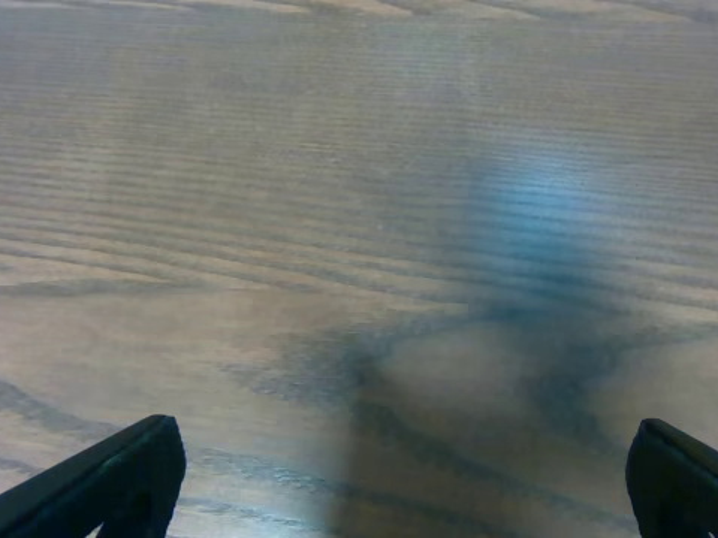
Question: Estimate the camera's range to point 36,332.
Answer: 22.7 cm

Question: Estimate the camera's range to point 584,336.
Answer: 19.1 cm

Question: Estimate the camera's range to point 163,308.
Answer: 22.3 cm

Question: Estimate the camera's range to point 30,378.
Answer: 21.8 cm

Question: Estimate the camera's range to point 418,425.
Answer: 18.7 cm

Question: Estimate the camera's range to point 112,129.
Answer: 27.3 cm

